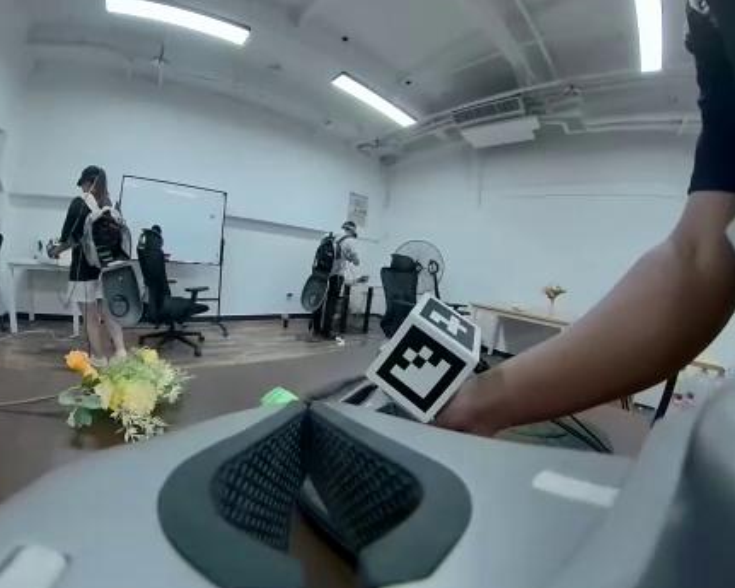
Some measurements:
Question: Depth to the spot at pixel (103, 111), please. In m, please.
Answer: 1.451 meters

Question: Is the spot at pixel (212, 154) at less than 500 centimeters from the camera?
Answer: yes

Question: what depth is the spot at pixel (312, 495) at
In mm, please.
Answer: 207 millimeters

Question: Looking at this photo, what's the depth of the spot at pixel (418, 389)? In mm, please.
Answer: 206 millimeters

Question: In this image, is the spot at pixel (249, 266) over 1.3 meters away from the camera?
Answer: yes

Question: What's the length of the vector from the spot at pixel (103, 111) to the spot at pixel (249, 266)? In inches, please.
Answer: 105.0 inches

